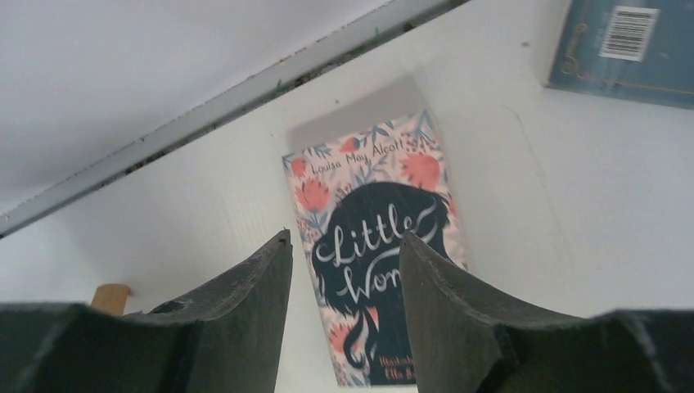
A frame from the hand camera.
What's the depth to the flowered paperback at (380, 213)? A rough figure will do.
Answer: It's 27 cm away.
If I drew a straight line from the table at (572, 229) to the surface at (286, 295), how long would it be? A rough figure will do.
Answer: Around 22 cm.
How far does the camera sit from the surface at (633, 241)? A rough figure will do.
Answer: Looks like 24 cm.
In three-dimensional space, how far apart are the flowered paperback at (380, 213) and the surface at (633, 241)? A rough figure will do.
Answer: It comes to 18 cm.
